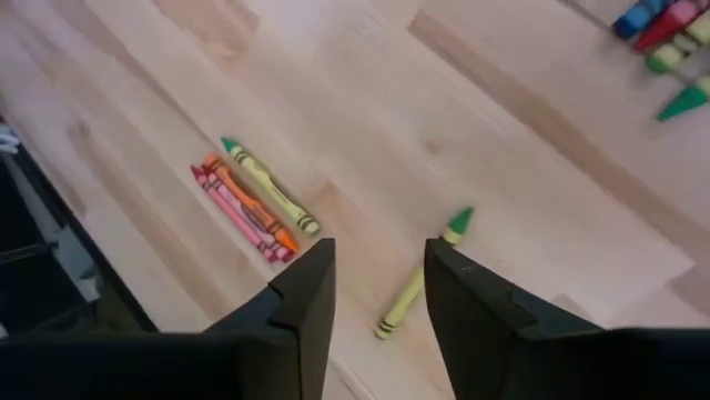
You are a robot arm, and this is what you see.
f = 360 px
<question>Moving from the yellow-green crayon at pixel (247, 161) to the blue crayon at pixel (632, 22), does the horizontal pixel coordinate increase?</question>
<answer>Yes</answer>
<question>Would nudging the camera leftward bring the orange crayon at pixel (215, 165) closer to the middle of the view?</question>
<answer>Yes</answer>
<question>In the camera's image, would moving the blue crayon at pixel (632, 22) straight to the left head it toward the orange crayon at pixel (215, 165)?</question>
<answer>Yes</answer>
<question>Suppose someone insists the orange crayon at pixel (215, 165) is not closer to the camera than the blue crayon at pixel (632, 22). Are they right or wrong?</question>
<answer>Right</answer>
